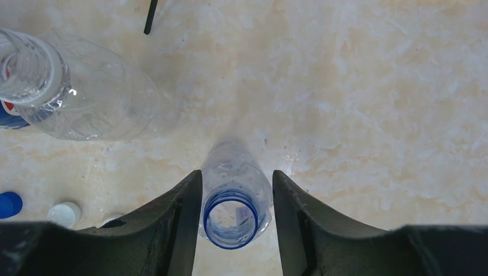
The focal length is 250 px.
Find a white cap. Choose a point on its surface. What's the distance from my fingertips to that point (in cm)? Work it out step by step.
Where the fingertips would meet: at (237, 174), depth: about 14.9 cm
White cap: at (65, 212), depth: about 28.7 cm
Ahead = object depth - fingertip depth = 28.7 - 14.9 = 13.8 cm
Right of the fingertips: about -20.5 cm
Down from the fingertips: about 6.5 cm
Distance = sqrt(ahead^2 + right^2 + down^2) = sqrt(13.8^2 + (-20.5)^2 + 6.5^2) = 25.6 cm
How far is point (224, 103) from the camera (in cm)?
30.6
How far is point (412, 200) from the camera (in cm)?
32.3
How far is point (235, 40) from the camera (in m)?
0.304
